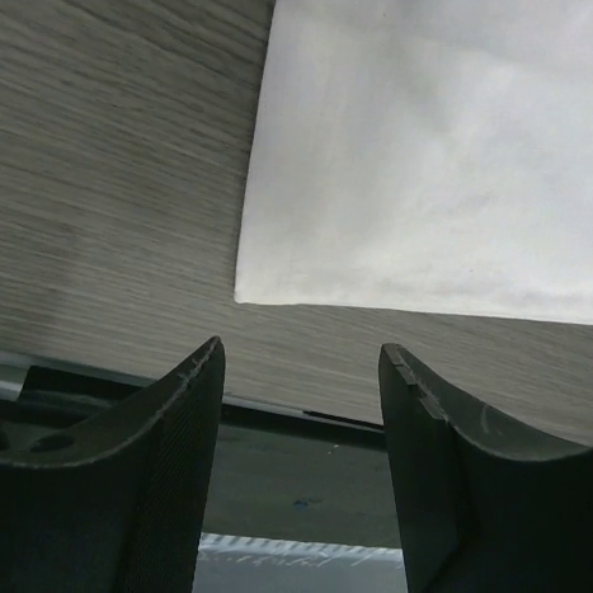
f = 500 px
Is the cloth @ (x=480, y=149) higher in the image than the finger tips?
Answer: Yes.
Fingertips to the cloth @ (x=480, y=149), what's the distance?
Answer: Roughly 3.5 inches.
